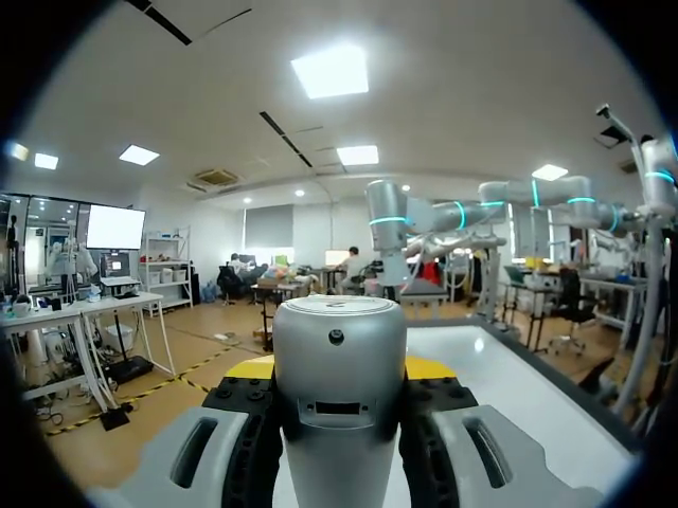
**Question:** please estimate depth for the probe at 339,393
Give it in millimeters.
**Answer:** Around 67 mm.

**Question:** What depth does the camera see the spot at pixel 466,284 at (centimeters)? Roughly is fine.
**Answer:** 409 cm.

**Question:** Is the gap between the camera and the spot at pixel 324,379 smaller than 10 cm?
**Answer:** yes

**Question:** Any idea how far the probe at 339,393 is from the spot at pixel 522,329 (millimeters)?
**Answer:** approx 3349 mm

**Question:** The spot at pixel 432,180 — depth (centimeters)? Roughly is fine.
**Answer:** The spot at pixel 432,180 sits about 394 cm away.

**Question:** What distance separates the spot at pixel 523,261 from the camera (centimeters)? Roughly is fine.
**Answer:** The depth is 374 cm.

